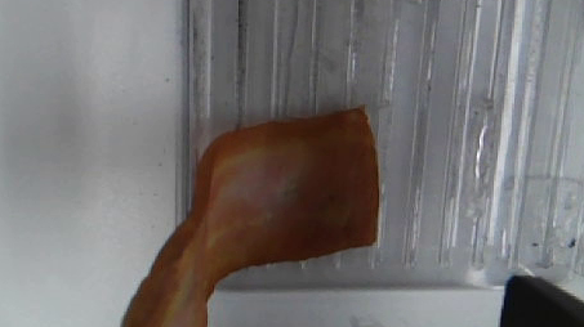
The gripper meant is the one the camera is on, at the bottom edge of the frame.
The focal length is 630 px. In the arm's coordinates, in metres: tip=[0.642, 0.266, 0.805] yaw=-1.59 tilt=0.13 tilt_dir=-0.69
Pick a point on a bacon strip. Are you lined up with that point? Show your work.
Bacon strip: at (258, 213)
Going straight down, the gripper lands at: (222, 217)
Error right in the image ≈ 0.011 m
Error up in the image ≈ -0.001 m
Image right, in the arm's axes = (cos(yaw), sin(yaw)) = (cos(-1.59), sin(-1.59)) = (-0.019, -1.000)
Image up, in the arm's axes = (-sin(yaw), cos(yaw)) = (1.000, -0.019)
Move = error right × image right + error up × image up = 0.011 × (-0.019, -1.000) + (-0.001) × (1.000, -0.019) = (-0.001, -0.011) m
Target = tip + move = (0.642, 0.266) + (-0.001, -0.011) = (0.641, 0.255) m
Distance to move = √((-0.001)² + (-0.011)²) = 0.011 m
Lined up (within 0.02 m)? 0.011 < 0.02, so yes
